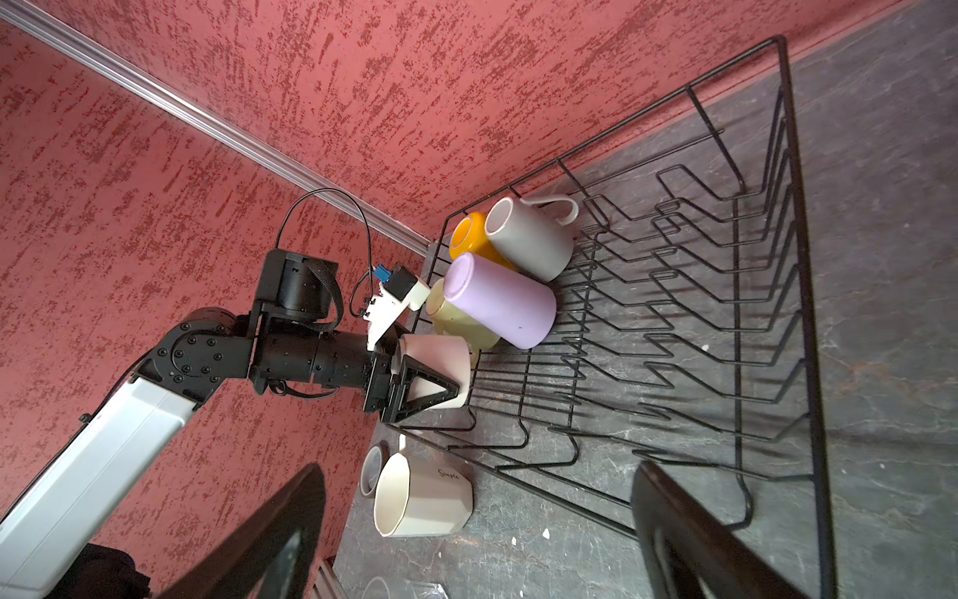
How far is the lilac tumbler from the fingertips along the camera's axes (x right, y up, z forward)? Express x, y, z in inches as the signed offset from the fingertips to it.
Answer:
(1.8, 1.5, 11.8)
